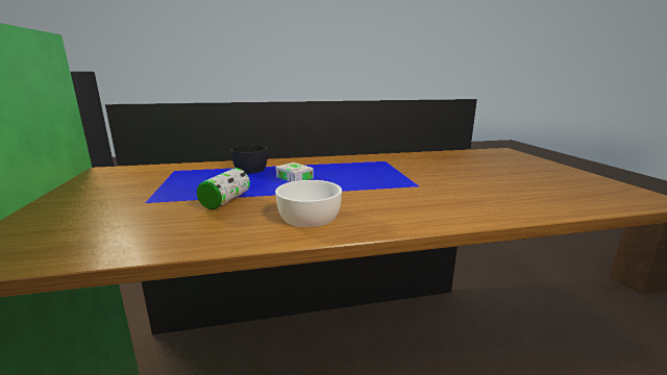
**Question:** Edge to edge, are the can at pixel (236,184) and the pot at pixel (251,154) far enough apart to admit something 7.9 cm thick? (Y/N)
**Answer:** Y

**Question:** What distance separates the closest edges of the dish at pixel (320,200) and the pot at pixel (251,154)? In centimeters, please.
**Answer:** 29.2

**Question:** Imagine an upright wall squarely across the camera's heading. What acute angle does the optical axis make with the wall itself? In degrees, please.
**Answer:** 71

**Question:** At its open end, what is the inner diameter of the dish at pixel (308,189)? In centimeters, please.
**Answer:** 12.7

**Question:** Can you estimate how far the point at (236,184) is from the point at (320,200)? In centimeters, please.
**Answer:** 24.5

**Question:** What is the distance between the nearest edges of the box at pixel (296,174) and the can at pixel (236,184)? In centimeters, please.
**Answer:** 13.4

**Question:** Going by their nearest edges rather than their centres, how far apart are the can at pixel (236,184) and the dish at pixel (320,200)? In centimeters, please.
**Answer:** 12.0

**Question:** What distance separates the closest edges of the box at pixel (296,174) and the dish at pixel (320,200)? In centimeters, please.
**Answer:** 16.1

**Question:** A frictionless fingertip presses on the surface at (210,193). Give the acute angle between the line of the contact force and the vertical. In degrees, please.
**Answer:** 89

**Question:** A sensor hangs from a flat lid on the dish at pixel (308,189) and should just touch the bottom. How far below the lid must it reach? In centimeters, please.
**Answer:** 5.2

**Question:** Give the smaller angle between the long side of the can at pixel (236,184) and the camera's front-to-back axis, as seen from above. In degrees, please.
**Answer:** 18

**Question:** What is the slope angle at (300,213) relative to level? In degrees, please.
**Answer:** 83

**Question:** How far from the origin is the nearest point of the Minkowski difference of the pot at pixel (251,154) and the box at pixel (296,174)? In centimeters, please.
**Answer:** 6.6

